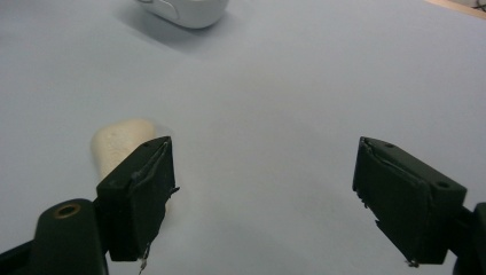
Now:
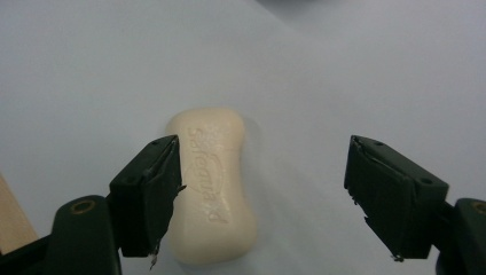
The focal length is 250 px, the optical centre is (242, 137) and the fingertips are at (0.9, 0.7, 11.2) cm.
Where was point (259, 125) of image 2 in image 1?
[172, 129]
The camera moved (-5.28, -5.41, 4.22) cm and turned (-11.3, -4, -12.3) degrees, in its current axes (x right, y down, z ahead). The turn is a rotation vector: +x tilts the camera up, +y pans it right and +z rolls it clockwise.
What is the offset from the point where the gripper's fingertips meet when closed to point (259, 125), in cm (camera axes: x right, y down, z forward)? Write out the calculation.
In image 1: (172, 129)
Lens distortion: small
Without the rotation = (172, 129) rotated by (11.3, 4, 12.3) degrees = (197, 66)
Shift in x = 197 − 259 = -62 px
Pixels from centre = 197 − 242 = -45 px
Depth = (focal length × move right − pixels from centre × move ahead) ÷ shift = (250 × (-5.28) − (-45) × 4.22) ÷ (-62) = (-1320 − (-189.9)) ÷ (-62) = -1130.1 ÷ (-62) = 18.2 cm
Right of the camera = (x − centre x) × depth ÷ focal length = (259 − 242) × 18.2 ÷ 250 = 1.2 cm
Down from the camera = (y − centre y) × depth ÷ focal length = (125 − 137) × 18.2 ÷ 250 = -0.9 cm
From the fingertips = (right, down, depth) − fingertips = (1.2, -0.9, 18.2) − (0.9, 0.7, 11.2) = (0.3, -1.6, 7.0) cm
Between the fingers? no
